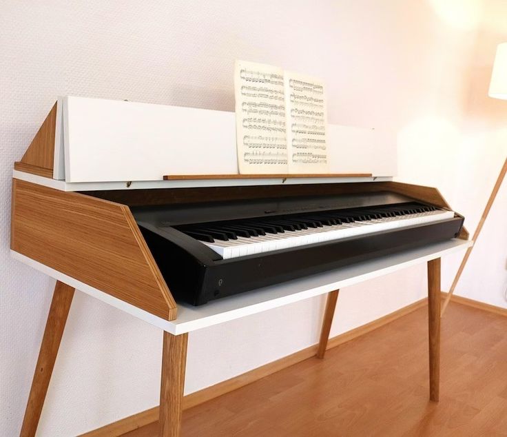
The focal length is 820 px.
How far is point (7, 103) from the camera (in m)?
2.240
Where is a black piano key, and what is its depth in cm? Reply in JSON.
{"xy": [282, 225], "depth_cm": 224.7}
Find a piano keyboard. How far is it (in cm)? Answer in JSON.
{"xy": [306, 227], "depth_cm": 226.7}
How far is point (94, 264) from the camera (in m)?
1.921
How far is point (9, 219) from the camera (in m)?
2.286
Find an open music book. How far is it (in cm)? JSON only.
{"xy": [280, 121], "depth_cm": 243.7}
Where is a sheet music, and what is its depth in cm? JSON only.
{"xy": [260, 118], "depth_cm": 238.0}
